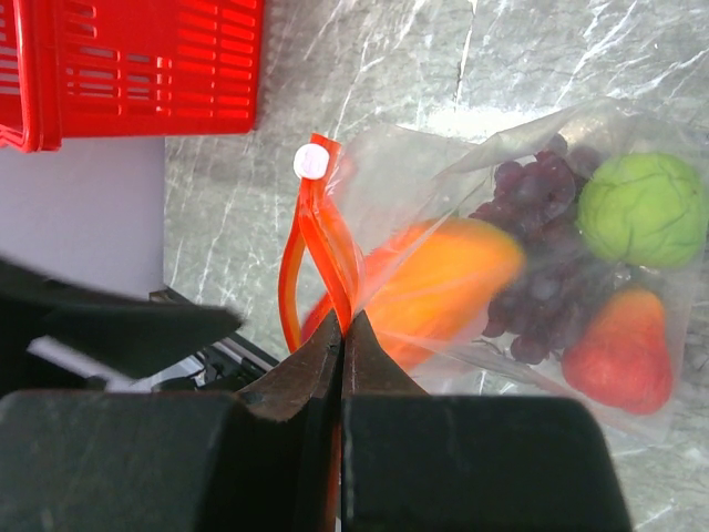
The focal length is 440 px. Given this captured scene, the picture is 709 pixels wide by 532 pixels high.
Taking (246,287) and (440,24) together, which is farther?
(246,287)

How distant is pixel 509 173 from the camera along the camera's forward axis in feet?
1.111

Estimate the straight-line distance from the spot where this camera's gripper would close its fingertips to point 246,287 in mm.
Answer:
467

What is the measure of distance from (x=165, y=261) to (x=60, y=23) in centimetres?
45.1

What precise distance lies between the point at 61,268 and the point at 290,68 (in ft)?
1.546

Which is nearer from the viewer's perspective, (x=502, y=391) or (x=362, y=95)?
(x=502, y=391)

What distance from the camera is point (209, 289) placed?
0.654m

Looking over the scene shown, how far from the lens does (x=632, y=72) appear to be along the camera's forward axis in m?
0.280

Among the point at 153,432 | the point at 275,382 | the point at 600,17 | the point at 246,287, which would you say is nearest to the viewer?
the point at 153,432

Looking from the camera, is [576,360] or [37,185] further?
[37,185]

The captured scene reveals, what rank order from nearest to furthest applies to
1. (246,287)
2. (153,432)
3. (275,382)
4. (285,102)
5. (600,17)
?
(153,432), (275,382), (600,17), (285,102), (246,287)

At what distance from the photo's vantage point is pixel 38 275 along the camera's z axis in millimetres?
190

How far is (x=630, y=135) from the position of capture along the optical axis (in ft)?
0.922

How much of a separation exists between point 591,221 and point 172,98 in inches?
15.50

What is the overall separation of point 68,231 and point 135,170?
13.6 cm

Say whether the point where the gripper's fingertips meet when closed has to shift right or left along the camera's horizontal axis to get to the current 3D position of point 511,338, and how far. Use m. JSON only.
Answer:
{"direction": "right", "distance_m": 0.111}

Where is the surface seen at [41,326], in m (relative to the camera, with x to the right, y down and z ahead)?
(-0.140, 0.027, 0.188)

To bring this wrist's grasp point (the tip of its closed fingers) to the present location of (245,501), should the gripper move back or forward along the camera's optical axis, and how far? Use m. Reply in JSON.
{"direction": "back", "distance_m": 0.109}

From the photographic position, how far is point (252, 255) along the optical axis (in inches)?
22.56

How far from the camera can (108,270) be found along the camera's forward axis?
707 mm

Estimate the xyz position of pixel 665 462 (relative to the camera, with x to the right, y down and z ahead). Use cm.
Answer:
(20.8, 13.7, 29.6)

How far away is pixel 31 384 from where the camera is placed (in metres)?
0.189

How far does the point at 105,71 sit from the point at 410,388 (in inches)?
16.51

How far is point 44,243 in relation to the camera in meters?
0.628

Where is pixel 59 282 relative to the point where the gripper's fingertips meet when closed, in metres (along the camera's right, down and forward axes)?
(-0.130, -0.010, 0.044)

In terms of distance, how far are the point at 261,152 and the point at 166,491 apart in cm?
53.5

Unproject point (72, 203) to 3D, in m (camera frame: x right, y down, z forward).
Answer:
(-0.431, -0.090, 0.641)
